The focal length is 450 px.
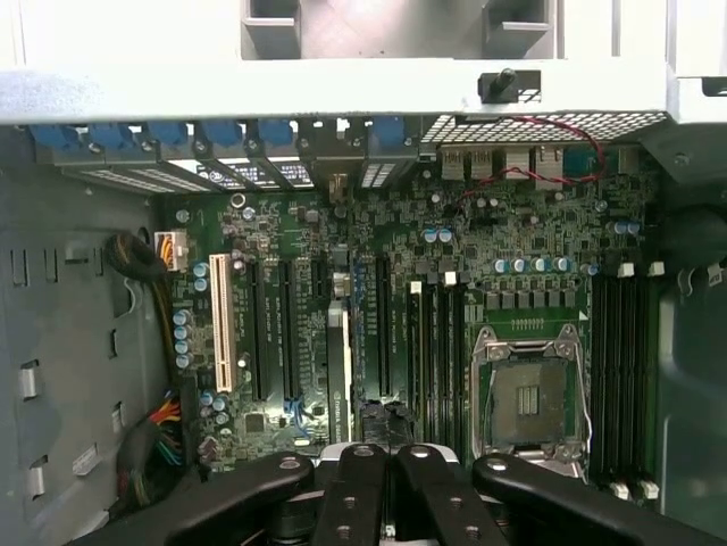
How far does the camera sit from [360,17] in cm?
29.3

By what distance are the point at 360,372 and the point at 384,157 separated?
15.8cm

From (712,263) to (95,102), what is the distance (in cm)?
31.2

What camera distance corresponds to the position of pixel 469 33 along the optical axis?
29.7 cm

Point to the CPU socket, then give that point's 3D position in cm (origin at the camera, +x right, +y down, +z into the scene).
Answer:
(527, 394), at (11.1, 7.8, 29.9)

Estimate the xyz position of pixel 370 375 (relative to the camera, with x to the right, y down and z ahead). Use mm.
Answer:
(5, 64, 293)

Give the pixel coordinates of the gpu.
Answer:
[339, 364]

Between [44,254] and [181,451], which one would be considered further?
[181,451]

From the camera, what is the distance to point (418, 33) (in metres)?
0.295

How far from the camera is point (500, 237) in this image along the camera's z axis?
0.291 meters

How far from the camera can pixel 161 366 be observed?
28.1 centimetres

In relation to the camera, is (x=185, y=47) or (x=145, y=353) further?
(x=185, y=47)

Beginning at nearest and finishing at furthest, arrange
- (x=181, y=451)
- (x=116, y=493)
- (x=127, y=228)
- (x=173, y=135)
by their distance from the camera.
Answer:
1. (x=173, y=135)
2. (x=116, y=493)
3. (x=127, y=228)
4. (x=181, y=451)

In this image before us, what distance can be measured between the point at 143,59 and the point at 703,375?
1.334ft

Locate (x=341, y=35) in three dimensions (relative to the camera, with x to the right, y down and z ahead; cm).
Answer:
(-1.4, -16.0, 29.3)

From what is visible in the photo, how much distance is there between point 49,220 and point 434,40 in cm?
25.0

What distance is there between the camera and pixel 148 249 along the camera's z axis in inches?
9.82

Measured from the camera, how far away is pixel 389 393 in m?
0.295

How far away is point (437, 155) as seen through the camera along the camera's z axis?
0.896 feet
